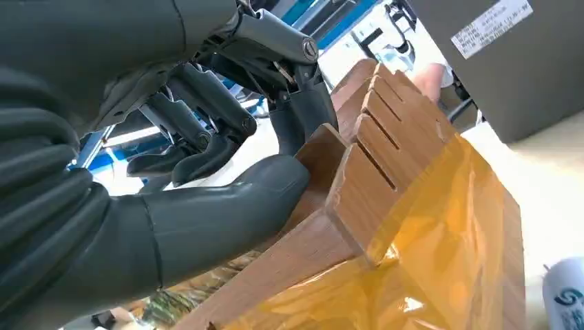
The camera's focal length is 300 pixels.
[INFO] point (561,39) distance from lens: 28.7 centimetres
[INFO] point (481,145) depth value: 42.0 centimetres
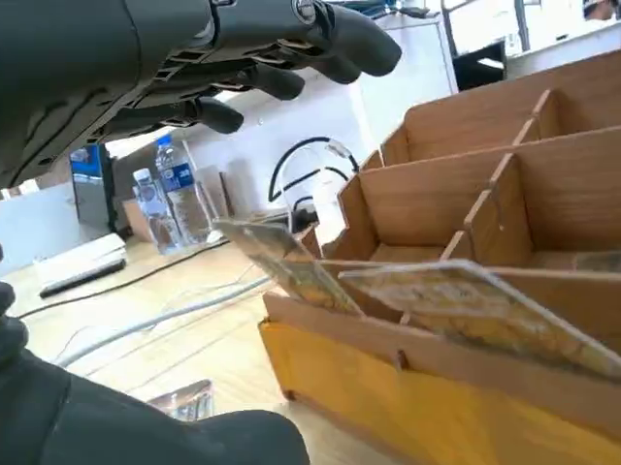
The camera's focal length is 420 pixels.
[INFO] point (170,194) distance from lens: 82.4 centimetres
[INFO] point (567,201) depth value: 18.7 centimetres
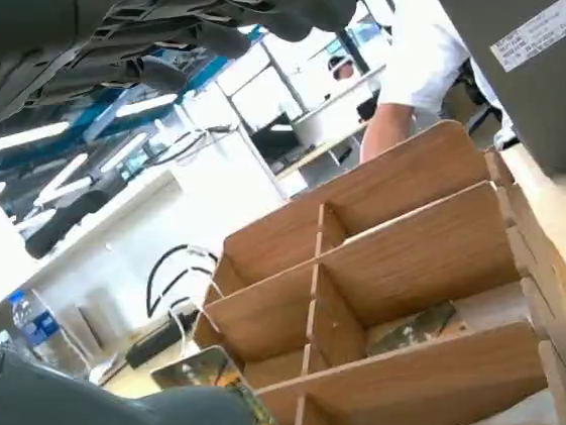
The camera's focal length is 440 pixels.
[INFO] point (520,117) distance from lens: 41.1 centimetres
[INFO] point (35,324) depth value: 79.1 centimetres
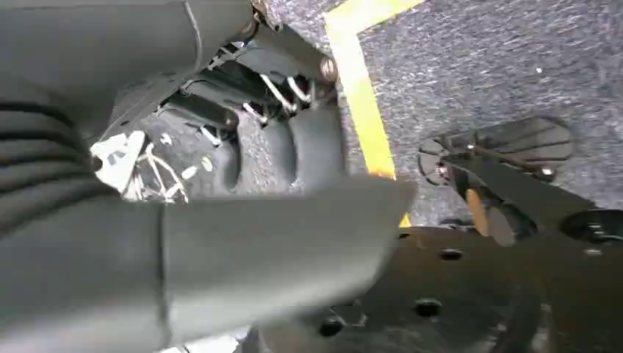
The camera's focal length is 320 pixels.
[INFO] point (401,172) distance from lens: 66.5 centimetres
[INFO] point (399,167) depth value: 66.2 centimetres
